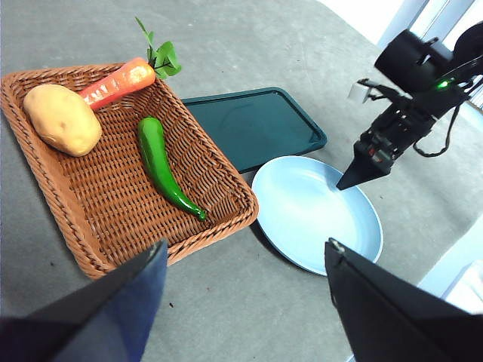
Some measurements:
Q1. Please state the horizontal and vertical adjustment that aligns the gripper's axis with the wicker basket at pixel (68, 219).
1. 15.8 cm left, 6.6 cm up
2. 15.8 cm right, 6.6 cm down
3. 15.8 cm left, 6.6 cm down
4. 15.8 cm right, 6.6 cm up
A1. 3

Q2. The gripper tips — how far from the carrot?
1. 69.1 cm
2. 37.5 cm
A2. 2

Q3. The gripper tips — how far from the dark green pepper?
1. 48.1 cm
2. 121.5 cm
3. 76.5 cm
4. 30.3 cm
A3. 4

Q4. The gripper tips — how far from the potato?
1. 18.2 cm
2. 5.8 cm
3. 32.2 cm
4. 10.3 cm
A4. 3

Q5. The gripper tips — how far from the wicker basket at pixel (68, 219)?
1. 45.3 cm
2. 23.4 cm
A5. 2

